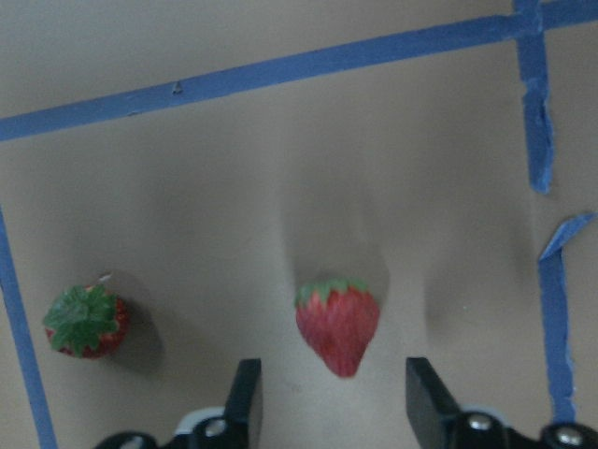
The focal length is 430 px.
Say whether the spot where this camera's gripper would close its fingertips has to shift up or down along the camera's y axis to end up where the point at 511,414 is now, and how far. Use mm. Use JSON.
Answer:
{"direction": "down", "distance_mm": 20}

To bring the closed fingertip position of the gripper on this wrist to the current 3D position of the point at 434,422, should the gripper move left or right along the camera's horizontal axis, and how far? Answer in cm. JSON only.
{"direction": "right", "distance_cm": 2.5}

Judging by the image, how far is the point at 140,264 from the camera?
19.2cm

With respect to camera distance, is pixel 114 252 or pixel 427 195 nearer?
pixel 427 195

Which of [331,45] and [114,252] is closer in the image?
[331,45]

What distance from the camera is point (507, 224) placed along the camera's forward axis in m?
0.17

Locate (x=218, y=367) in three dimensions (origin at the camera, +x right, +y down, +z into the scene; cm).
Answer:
(-3.7, 6.3, 19.3)

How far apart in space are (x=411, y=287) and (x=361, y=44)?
0.10m

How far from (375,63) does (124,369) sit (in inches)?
6.80

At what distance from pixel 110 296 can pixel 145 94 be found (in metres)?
0.09

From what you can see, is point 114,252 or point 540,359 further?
point 114,252

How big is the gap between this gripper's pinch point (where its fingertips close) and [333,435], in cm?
4.5

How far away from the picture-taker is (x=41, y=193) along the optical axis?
0.640ft

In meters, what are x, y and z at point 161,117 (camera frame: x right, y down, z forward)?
(-0.058, -0.046, 0.182)

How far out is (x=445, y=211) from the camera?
171 millimetres

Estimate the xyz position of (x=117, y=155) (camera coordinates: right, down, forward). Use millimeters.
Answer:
(-79, -30, 187)

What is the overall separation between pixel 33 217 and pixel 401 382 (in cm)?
17.9

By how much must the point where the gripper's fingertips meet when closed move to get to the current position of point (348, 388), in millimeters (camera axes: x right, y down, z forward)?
(9, 12, 25)

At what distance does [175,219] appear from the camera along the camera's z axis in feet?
0.61

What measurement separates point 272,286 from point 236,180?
0.05 metres

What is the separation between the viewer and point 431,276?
175 mm

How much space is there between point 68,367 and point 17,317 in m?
0.03

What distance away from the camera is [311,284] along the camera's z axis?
181 mm

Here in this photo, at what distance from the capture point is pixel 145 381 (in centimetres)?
20.0

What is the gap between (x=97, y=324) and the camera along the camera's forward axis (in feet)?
0.56
